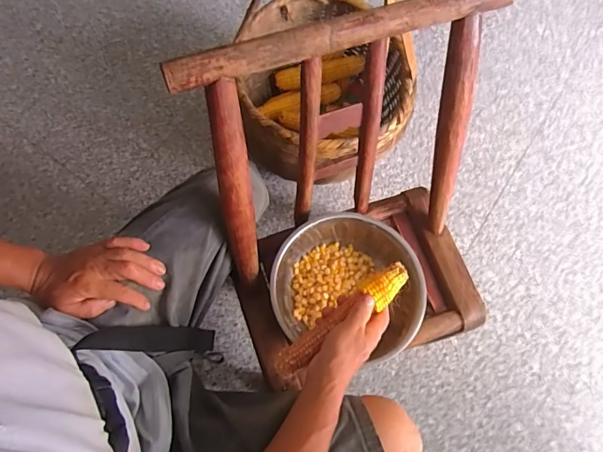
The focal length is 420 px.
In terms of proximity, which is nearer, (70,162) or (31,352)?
(31,352)

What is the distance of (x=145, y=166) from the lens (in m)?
1.045

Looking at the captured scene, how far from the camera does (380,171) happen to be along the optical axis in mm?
1096

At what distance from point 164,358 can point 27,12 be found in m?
1.161

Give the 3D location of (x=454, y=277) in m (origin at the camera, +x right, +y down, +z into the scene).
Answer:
(0.247, 0.082, 0.692)

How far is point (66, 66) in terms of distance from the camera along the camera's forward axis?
1108 mm

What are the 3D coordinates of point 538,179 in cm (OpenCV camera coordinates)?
(61.5, -12.2, 111.5)

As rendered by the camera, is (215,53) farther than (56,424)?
Yes

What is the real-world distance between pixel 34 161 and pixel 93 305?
2.277 ft

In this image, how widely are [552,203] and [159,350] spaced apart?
101.8 centimetres

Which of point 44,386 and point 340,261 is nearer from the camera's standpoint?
point 44,386

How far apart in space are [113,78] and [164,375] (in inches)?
35.90

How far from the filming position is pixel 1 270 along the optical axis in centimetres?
47.9

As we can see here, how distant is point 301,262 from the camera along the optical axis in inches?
27.41

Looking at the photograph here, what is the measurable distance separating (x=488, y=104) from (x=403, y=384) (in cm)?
78.4

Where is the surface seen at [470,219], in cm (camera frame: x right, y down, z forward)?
(42.4, -1.7, 107.5)

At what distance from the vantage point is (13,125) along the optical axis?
1035mm

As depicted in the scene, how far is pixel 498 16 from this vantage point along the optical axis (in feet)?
4.301

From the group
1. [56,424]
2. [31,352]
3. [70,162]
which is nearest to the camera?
[56,424]

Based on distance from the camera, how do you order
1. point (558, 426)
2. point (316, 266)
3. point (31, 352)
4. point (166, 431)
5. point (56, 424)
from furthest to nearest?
point (558, 426) → point (316, 266) → point (166, 431) → point (31, 352) → point (56, 424)

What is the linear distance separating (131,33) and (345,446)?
1.173 metres

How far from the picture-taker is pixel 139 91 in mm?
1110

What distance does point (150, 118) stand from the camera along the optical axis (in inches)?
43.04
